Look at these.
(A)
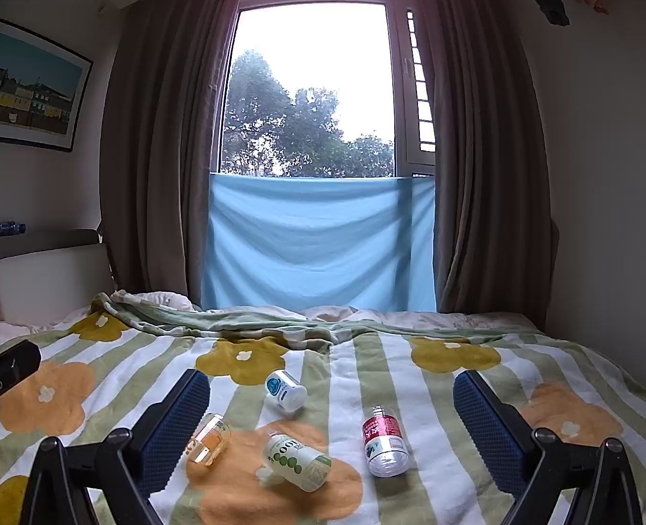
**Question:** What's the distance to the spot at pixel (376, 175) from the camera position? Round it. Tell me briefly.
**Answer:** It's about 1.31m away.

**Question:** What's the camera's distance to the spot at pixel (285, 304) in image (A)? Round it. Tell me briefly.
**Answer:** I'd say 1.32m.

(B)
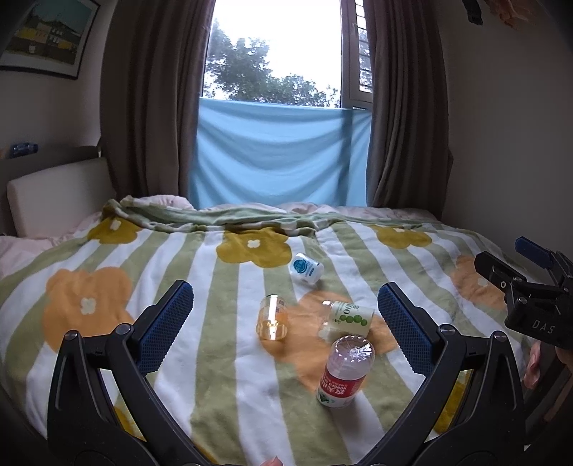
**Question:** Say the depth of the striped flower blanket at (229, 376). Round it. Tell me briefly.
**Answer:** It's 0.29m away.

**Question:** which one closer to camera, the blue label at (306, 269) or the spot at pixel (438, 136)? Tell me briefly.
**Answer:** Closer: the blue label at (306, 269)

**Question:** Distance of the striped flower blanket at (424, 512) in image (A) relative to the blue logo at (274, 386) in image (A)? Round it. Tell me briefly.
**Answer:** That's roughly 0.38m.

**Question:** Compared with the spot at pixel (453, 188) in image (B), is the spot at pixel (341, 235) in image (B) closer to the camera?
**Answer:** yes

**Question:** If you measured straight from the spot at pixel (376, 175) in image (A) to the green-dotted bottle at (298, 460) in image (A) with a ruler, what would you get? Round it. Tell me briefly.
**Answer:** 1.23m or so.

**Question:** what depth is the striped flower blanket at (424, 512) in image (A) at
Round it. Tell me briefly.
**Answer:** Depth: 0.26m.

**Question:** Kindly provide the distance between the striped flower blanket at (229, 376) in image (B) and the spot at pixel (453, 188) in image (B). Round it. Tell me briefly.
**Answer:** 1.48m

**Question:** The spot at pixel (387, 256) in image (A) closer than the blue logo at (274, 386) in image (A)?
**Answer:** no

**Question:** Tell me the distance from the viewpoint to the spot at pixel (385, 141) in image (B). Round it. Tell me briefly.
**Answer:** The spot at pixel (385, 141) in image (B) sits about 1.11m away.

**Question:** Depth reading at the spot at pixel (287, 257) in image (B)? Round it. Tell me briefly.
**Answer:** 0.67m.

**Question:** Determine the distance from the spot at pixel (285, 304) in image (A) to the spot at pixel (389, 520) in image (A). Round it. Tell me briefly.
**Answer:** They're about 1.11m apart.

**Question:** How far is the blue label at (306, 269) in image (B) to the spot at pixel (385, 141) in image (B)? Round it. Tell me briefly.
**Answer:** Best guess: 0.95m.

